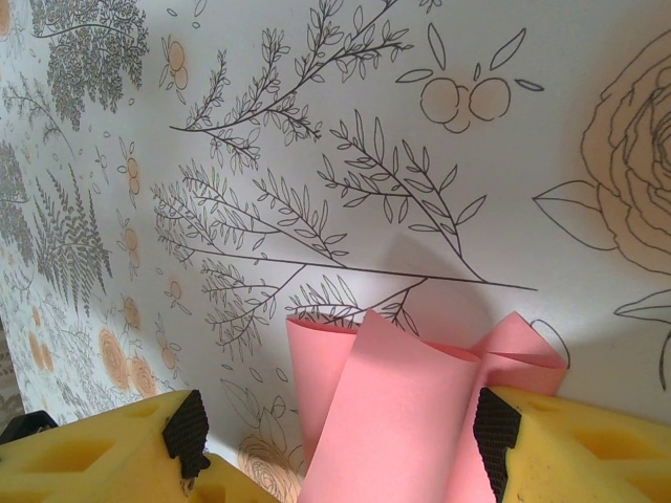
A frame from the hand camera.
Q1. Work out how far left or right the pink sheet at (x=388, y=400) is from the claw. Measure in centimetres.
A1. 1.2 cm right.

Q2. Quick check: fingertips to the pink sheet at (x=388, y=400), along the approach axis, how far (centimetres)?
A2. Around 0.9 cm.

